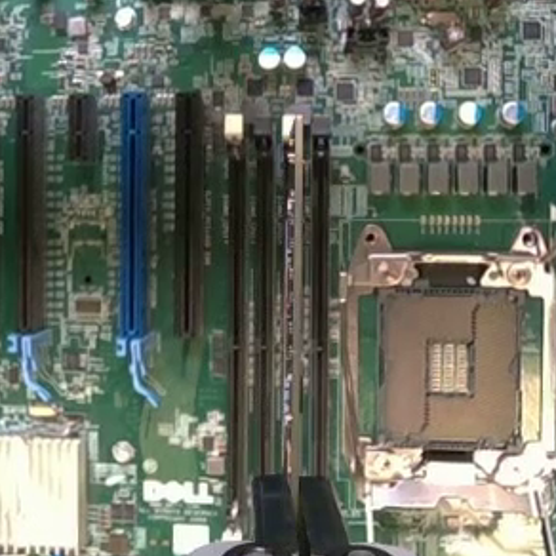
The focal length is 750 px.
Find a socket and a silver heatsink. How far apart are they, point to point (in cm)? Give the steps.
Socket: at (448, 366), depth ≈ 27.4 cm
Silver heatsink: at (25, 486), depth ≈ 28.1 cm
Offset across the image ≈ 16.4 cm
Depth offset = 28.1 − 27.4 = 0.7 cm
Distance = √(offset across the image² + depth offset²) = √(16.4² + 0.7²) = 16.4 cm
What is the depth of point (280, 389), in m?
0.28
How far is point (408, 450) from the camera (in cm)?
27.5
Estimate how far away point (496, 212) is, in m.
0.27
